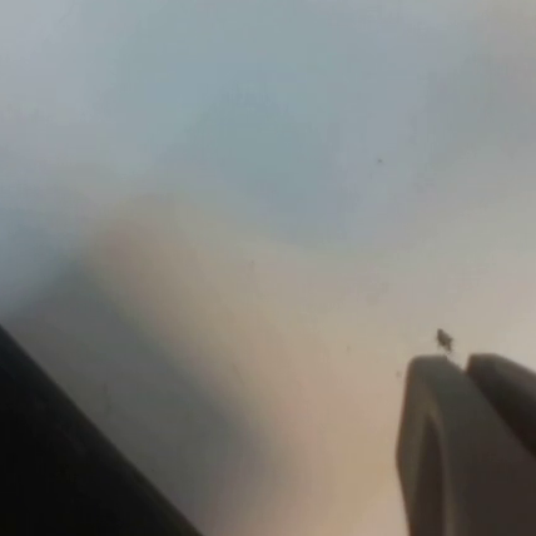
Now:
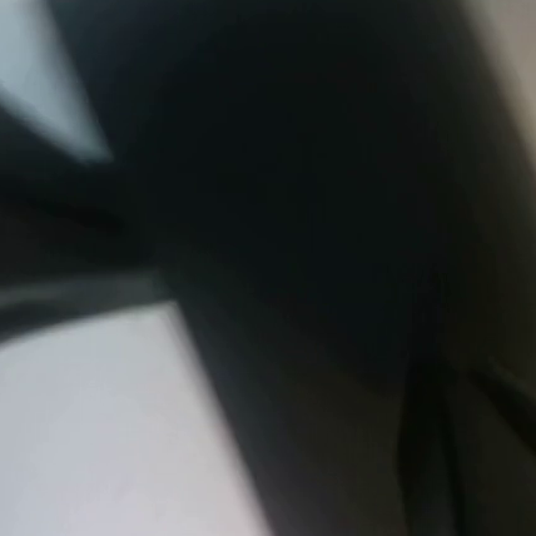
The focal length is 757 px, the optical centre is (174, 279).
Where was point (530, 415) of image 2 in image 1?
on the gripper
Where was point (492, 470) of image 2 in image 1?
on the gripper
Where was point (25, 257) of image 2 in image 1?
out of view
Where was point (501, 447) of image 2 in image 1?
on the gripper
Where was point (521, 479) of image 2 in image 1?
on the gripper
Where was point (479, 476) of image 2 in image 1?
on the gripper
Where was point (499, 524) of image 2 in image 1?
on the gripper
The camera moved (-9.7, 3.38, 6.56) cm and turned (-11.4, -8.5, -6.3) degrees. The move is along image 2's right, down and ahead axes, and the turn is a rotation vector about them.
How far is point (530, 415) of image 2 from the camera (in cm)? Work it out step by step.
Match in image 1: it moves with the camera, so can't triangulate
Estimated depth ≈ 9.8 cm
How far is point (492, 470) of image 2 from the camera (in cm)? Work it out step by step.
Match in image 1: it moves with the camera, so can't triangulate
Estimated depth ≈ 8.5 cm
